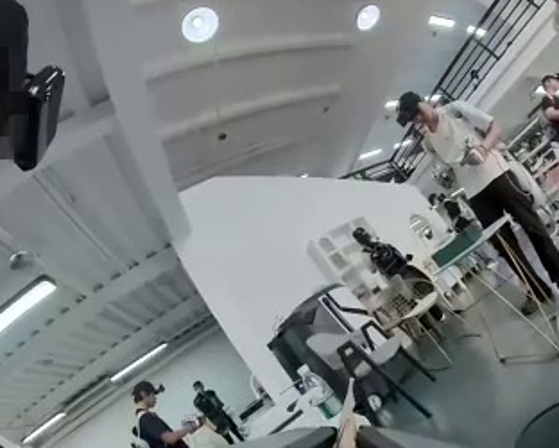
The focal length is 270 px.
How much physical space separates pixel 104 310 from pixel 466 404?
12.532 ft

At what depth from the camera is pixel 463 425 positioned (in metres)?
0.756

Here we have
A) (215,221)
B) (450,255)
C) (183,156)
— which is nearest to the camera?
(450,255)

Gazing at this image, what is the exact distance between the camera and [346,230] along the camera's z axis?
3496 mm

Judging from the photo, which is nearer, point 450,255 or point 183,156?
point 450,255

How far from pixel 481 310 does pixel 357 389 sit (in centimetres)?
145.7

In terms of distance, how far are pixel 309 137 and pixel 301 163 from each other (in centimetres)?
69.3

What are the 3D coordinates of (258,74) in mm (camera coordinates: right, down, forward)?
(-477, -2844, 5281)

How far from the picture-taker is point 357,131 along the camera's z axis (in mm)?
6646

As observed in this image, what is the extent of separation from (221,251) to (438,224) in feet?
10.076

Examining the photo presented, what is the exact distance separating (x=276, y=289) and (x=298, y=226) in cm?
91.7

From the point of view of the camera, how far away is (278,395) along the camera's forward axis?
206.5 centimetres

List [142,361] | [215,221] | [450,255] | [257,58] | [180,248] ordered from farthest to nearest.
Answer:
[257,58] > [142,361] > [215,221] > [180,248] > [450,255]

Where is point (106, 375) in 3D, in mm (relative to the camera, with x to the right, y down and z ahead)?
(-2977, 2225, 3879)

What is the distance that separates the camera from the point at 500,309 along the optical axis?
5.259ft

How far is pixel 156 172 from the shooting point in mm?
1955

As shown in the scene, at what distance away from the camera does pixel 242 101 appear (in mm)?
5562

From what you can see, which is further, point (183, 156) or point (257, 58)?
point (183, 156)

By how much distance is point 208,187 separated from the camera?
3.723 meters

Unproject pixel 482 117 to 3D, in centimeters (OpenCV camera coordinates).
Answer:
(115.2, -72.2, 136.7)

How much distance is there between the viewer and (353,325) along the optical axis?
1.839m

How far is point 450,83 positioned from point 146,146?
521.7 centimetres

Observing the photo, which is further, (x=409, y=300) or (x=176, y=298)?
(x=176, y=298)
